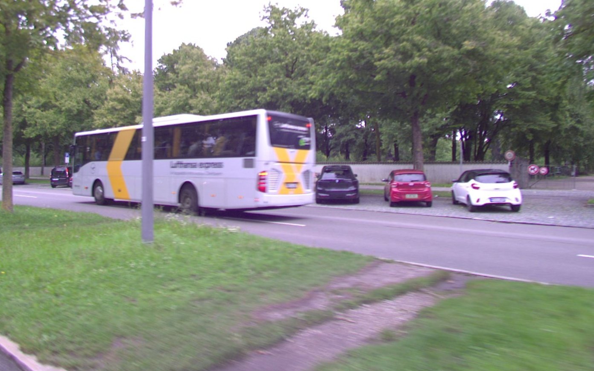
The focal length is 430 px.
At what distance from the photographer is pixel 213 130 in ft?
51.6

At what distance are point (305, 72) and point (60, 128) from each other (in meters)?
24.9

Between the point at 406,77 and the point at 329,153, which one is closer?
the point at 329,153

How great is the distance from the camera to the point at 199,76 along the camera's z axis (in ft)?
91.2

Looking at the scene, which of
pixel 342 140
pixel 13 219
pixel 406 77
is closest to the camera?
pixel 13 219

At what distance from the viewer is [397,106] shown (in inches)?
836

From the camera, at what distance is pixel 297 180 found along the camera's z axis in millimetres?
10859

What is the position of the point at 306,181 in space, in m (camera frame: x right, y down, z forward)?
(0.24, -0.12, 11.14)

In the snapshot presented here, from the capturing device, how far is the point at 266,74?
78.8ft

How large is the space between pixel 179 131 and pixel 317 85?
26.8 feet

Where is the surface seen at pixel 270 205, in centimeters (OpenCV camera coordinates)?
(-72, 51, 1128)

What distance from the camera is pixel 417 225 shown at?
1225 cm

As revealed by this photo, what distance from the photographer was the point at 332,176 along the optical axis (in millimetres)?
11980

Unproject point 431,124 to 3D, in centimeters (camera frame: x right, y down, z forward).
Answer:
(861, -383, 2808)

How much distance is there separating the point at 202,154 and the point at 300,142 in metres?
3.67

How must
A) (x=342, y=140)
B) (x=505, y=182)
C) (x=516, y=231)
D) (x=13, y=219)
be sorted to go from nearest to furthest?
(x=13, y=219), (x=516, y=231), (x=342, y=140), (x=505, y=182)

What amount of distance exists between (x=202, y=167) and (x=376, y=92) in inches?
465

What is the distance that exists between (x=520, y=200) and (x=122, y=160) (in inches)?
570

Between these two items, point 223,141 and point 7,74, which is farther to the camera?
point 223,141

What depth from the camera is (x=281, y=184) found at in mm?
11053

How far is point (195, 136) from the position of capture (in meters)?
16.6

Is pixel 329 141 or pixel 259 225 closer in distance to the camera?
pixel 259 225

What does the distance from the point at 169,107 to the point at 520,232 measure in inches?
949
